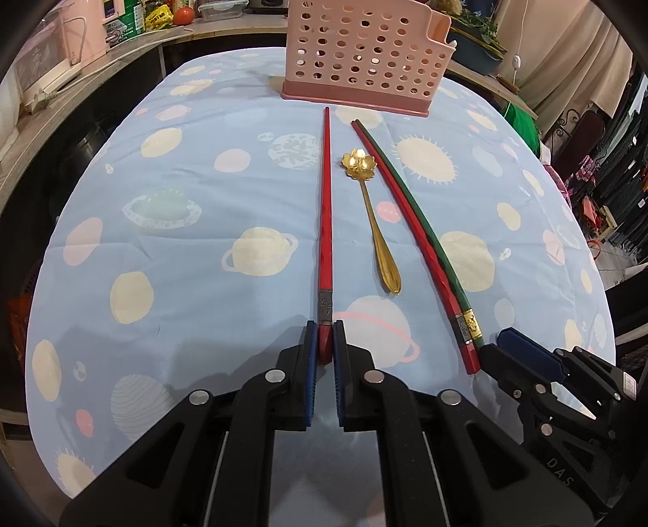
Locate the blue planet-print cloth with one point. (x=202, y=202)
Locate a pink perforated utensil holder with one point. (x=365, y=52)
Locate a red chopstick with one point. (x=325, y=211)
How far is the green chopstick located at (x=425, y=227) from the surface at (x=363, y=267)? (Unit: cm) No need to be exact. Spell it out. six centimetres
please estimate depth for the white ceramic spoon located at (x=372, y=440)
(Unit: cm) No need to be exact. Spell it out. not in this picture
